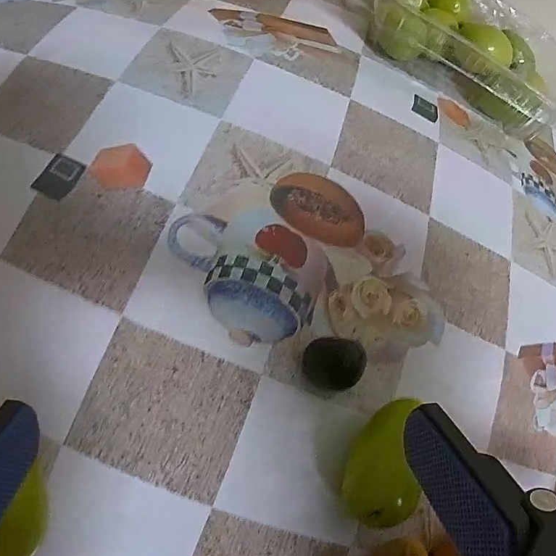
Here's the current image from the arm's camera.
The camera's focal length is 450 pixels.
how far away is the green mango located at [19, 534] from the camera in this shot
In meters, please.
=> ~0.128 m
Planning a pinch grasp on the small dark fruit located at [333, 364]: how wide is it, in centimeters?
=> ~2.8 cm
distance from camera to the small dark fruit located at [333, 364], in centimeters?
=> ~18.0 cm
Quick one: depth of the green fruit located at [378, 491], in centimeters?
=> ~15.1 cm
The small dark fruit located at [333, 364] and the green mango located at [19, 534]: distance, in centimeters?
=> ~14.2 cm
